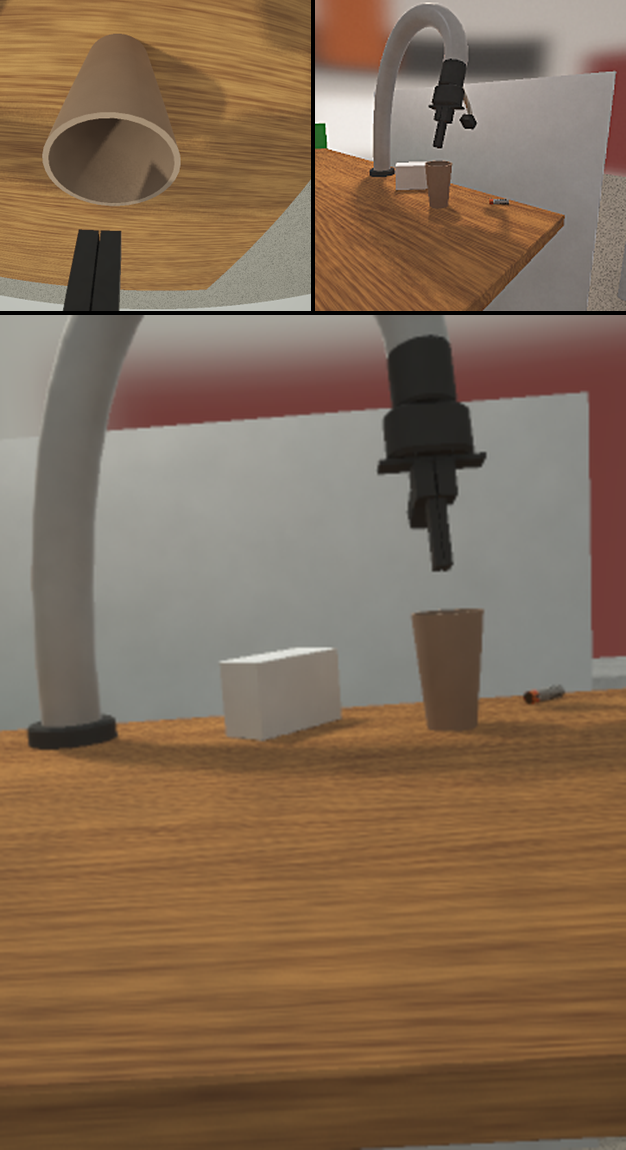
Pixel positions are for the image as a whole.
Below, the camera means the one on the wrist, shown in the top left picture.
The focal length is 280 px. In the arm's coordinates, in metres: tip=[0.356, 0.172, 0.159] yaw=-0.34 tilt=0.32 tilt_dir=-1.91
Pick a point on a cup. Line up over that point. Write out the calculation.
Cup: at (113, 145)
Spot straight below the gripper: (115, 65)
Gap right in the picture ≈ 0.001 m
Gap up in the picture ≈ -0.024 m
Picture right, in the arm's axes = (cos(yaw), sin(yaw)) = (cos(-0.34), sin(-0.34)) = (0.943, -0.333)
Picture up, in the arm's axes = (-sin(yaw), cos(yaw)) = (0.333, 0.943)
Move = gap right * picture right + gap up * picture up = 0.001 * (0.943, -0.333) + (-0.024) * (0.333, 0.943) = (-0.007, -0.023) m
New position = tip + move = (0.356, 0.172) + (-0.007, -0.023) = (0.349, 0.149) m
Distance to move = sqrt((-0.007)^2 + (-0.023)^2) = 0.024 m
Already lined up (within 0.02 m)? 0.024 >= 0.02, so no
